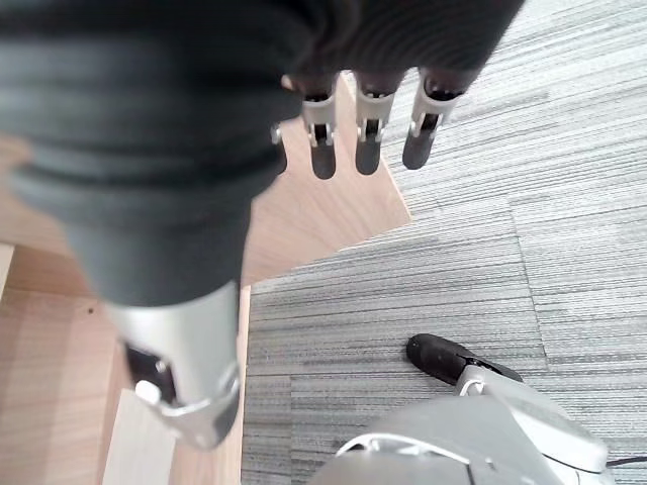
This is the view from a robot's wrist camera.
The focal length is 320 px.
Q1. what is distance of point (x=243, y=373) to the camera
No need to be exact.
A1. 79 cm.

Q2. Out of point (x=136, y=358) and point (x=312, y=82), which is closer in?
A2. Point (x=136, y=358).

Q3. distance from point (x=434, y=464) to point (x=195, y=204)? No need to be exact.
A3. 14 cm.

